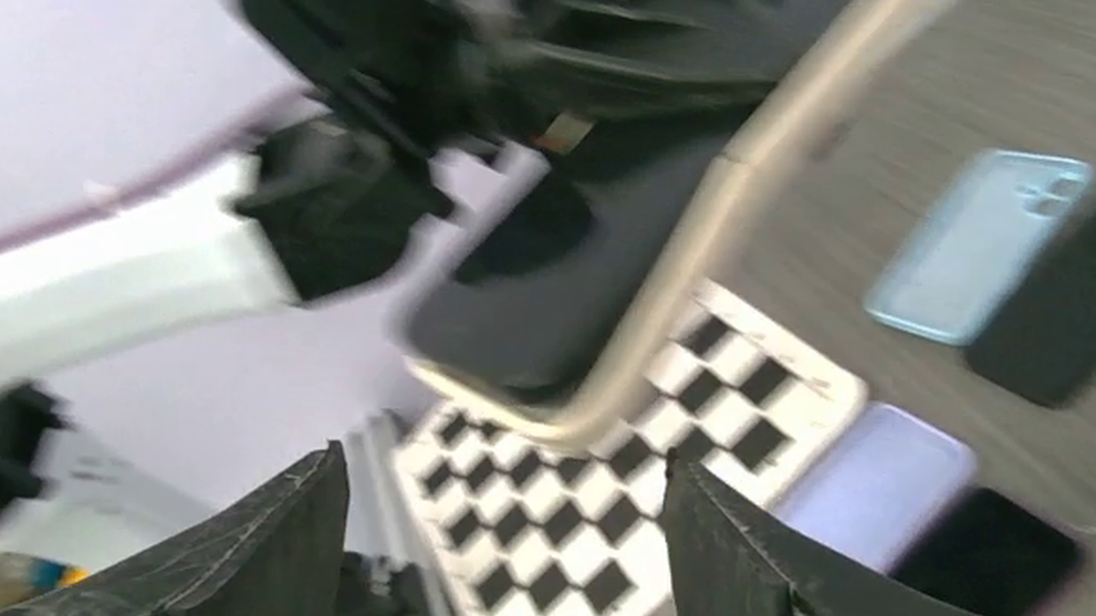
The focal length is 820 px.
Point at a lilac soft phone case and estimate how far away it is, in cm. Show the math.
Position in the image: (866, 499)
Endpoints: (834, 447), (925, 529)
Size in the image = √((925 − 834)² + (529 − 447)²) = 122 px
Physical size ≈ 7.8 cm
Depth = focal length × physical size / size in the image = 820 × 7.8 / 122 = 52.4 cm
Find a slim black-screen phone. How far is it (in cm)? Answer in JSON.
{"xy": [994, 556], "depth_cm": 43.9}
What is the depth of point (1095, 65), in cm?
58.2
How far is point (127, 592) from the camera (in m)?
0.083
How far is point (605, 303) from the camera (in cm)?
16.2
